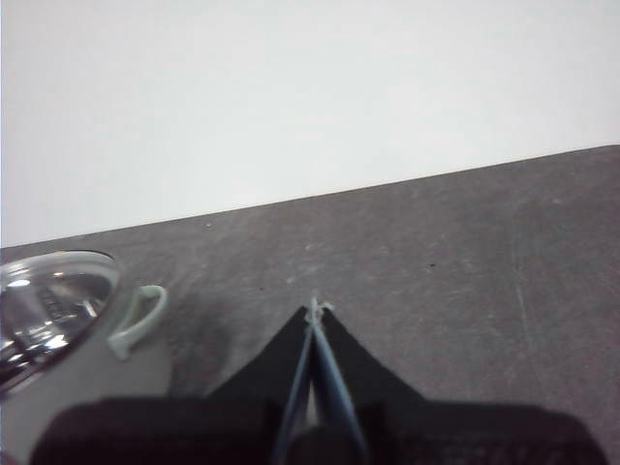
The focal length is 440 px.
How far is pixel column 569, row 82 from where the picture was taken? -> The range from the camera to pixel column 569, row 82 is 68.0 cm.
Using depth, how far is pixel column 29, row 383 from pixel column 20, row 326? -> A straight line from pixel column 29, row 383 to pixel column 20, row 326 would be 17.5 cm long.
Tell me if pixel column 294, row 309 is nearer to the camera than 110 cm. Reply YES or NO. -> YES
